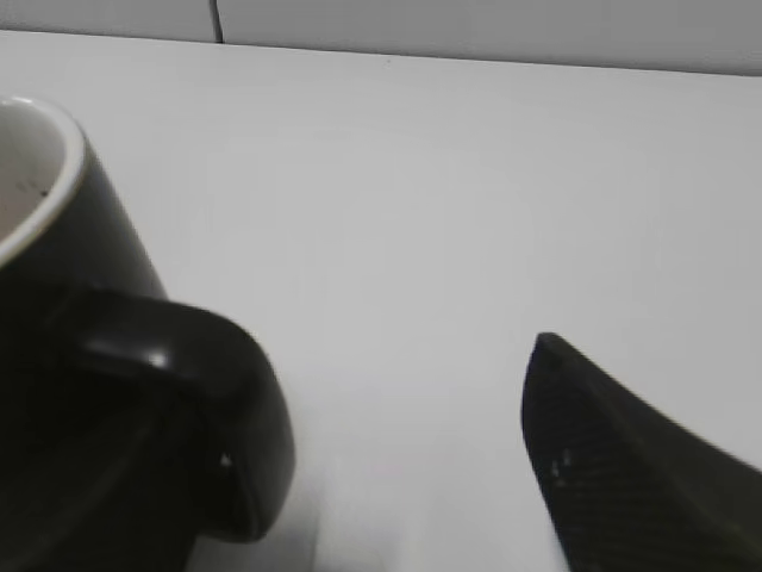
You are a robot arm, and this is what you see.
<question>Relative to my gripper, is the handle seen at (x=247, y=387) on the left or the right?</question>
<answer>left</answer>
